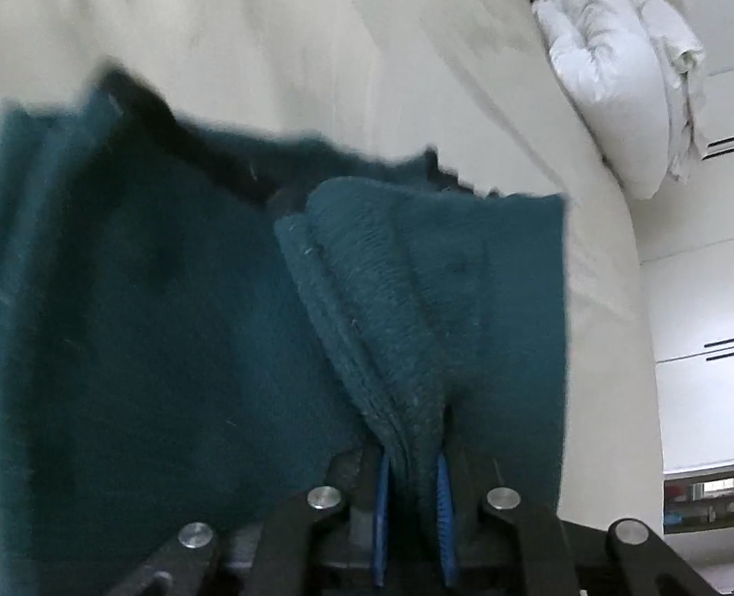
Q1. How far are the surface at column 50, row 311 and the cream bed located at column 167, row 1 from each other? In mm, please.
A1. 156

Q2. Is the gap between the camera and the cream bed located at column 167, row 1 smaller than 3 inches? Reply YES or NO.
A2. NO

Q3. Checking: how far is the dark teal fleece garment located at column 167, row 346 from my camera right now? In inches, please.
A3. 5.0

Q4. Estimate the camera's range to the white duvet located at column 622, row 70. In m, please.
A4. 0.787

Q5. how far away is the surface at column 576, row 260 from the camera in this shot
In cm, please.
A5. 55.4

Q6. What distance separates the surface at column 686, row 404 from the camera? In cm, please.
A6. 143.7

